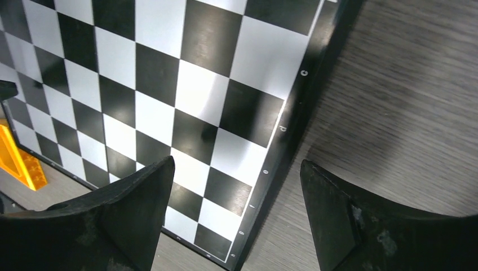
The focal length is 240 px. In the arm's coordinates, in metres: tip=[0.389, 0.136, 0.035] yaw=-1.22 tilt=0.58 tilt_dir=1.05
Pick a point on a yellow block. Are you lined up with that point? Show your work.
Yellow block: pixel (18, 163)
Where the gripper would land: (240, 157)
Gap right in the image ≈ -0.297 m
Gap up in the image ≈ -0.080 m
Image right, in the arm's axes = (cos(yaw), sin(yaw)) = (cos(-1.22), sin(-1.22)) = (0.344, -0.939)
Image up, in the arm's axes = (-sin(yaw), cos(yaw)) = (0.939, 0.344)
Move = gap right × image right + gap up × image up = -0.297 × (0.344, -0.939) + (-0.080) × (0.939, 0.344) = (-0.177, 0.251) m
Goal = tip + move = (0.389, 0.136) + (-0.177, 0.251) = (0.212, 0.387) m
Distance to move = √((-0.177)² + 0.251²) = 0.307 m
Lined up (within 0.02 m)? 0.307 ≥ 0.02, so no
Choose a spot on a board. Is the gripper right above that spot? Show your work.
Board: pixel (185, 79)
Where the gripper would land: (240, 157)
Gap right in the image ≈ -0.035 m
Gap up in the image ≈ 0.047 m
Image right, in the arm's axes = (cos(yaw), sin(yaw)) = (cos(-1.22), sin(-1.22)) = (0.344, -0.939)
Image up, in the arm's axes = (-sin(yaw), cos(yaw)) = (0.939, 0.344)
Move = gap right × image right + gap up × image up = -0.035 × (0.344, -0.939) + 0.047 × (0.939, 0.344) = (0.032, 0.049) m
Goal = tip + move = (0.389, 0.136) + (0.032, 0.049) = (0.421, 0.185) m
Distance to move = √(0.032² + 0.049²) = 0.059 m
Lined up (within 0.02 m)? 0.059 ≥ 0.02, so no
